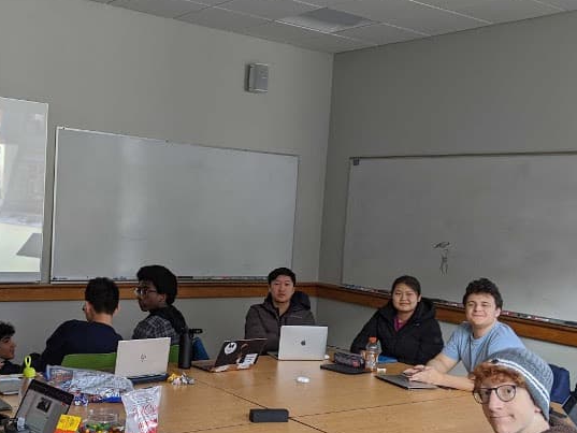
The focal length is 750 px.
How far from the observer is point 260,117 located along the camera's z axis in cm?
670

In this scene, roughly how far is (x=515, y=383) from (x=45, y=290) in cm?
417

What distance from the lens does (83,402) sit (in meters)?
2.91

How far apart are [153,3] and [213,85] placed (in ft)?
3.14

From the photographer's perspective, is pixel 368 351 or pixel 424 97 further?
pixel 424 97

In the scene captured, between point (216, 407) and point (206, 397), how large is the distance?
194 mm

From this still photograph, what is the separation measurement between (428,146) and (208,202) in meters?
1.89

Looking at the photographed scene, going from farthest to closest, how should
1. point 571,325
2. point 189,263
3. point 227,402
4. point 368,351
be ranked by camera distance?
1. point 189,263
2. point 571,325
3. point 368,351
4. point 227,402

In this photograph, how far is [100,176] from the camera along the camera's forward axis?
5790mm

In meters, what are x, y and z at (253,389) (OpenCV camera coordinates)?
(-0.17, 0.83, 3.57)

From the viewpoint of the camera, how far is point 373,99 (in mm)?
6756

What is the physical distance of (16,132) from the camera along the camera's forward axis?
17.6 ft

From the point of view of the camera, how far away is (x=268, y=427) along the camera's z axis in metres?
2.94

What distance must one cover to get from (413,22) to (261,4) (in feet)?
3.89

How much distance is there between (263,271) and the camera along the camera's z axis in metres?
6.81

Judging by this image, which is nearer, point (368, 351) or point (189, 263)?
point (368, 351)

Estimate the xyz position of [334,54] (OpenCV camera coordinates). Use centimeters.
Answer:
(42, -152, 713)

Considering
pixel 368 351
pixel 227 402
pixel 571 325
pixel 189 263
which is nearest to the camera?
pixel 227 402

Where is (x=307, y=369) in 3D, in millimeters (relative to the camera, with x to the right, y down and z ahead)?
(106, 856, 4185)

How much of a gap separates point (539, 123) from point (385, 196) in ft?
4.92

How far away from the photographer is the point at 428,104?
20.7 ft

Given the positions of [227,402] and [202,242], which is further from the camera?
[202,242]

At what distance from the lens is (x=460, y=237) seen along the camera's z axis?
605 centimetres
